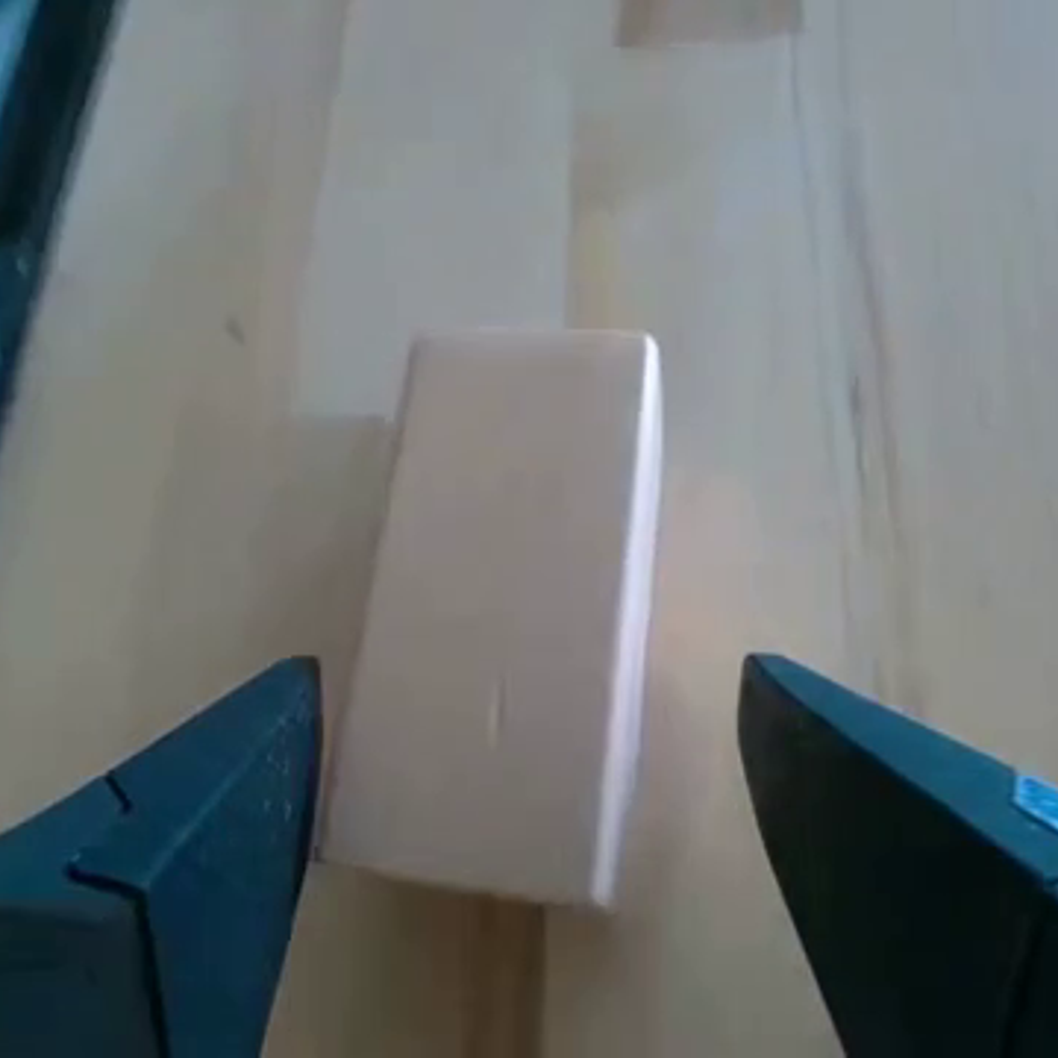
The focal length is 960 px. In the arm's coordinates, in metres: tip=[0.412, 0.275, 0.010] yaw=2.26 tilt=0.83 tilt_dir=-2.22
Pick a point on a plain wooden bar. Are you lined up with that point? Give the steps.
Plain wooden bar: pixel (504, 601)
Where the gripper would land if lowered vertically: (543, 693)
Gap right in the image ≈ -0.001 m
Gap up in the image ≈ 0.006 m
Image right, in the arm's axes = (cos(yaw), sin(yaw)) = (cos(2.26), sin(2.26)) = (-0.636, 0.772)
Image up, in the arm's axes = (-sin(yaw), cos(yaw)) = (-0.772, -0.636)
Move = gap right × image right + gap up × image up = -0.001 × (-0.636, 0.772) + 0.006 × (-0.772, -0.636) = (-0.004, -0.005) m
New position = tip + move = (0.412, 0.275) + (-0.004, -0.005) = (0.408, 0.270) m
Length of the move = √((-0.004)² + (-0.005)²) = 0.006 m
Lined up (within 0.02 m)? 0.006 < 0.02, so yes
